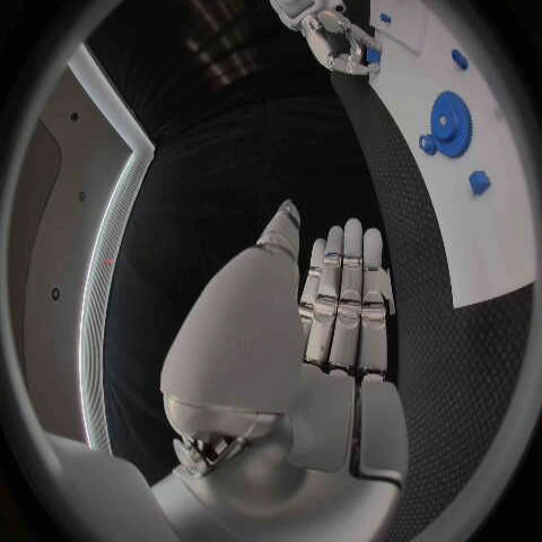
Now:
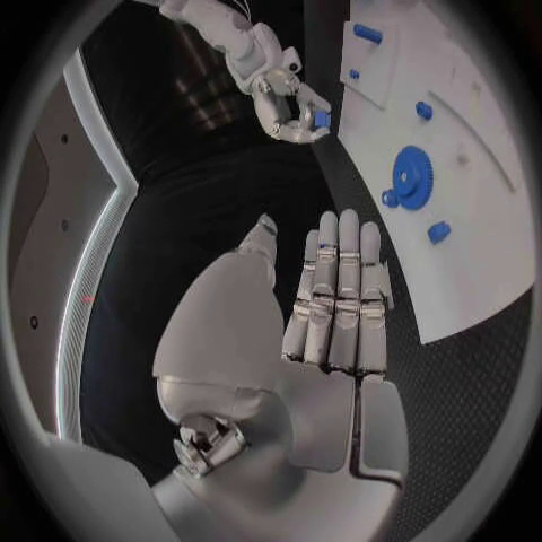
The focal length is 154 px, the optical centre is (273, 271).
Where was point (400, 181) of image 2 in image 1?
[439, 124]
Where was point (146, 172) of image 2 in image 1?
[161, 133]
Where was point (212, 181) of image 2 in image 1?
[230, 136]
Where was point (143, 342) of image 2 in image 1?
[164, 299]
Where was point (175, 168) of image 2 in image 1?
[191, 127]
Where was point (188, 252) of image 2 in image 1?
[207, 208]
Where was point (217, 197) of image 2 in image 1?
[236, 151]
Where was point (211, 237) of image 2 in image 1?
[231, 192]
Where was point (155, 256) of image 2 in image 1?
[174, 215]
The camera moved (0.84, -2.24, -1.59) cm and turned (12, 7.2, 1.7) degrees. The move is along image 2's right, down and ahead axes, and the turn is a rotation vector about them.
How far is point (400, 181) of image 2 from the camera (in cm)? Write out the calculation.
Match in image 1: (439, 124)
Lens distortion: too large to triangulate
Depth by eye ≈ 13.4 cm
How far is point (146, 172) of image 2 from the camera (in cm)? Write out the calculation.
Match in image 1: (161, 133)
Lens distortion: too large to triangulate
Depth by eye ≈ 143.2 cm
